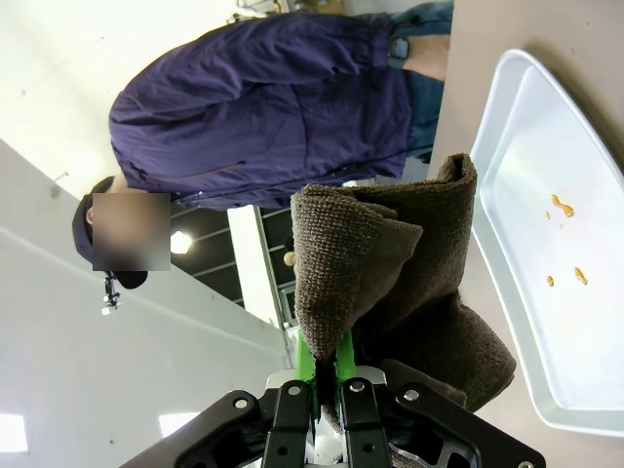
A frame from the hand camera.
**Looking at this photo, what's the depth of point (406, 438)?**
The scene depth at point (406, 438) is 9.1 centimeters.

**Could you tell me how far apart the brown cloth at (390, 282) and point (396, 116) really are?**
Between the brown cloth at (390, 282) and point (396, 116), the distance is 59.8 centimeters.

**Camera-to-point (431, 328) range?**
From where the picture was taken, point (431, 328) is about 15.5 centimeters away.

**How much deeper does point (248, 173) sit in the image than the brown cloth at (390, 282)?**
Relative to the camera, point (248, 173) is deeper than the brown cloth at (390, 282) by 58.6 centimeters.

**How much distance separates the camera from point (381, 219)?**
Judging by eye, point (381, 219) is 11.2 centimeters from the camera.

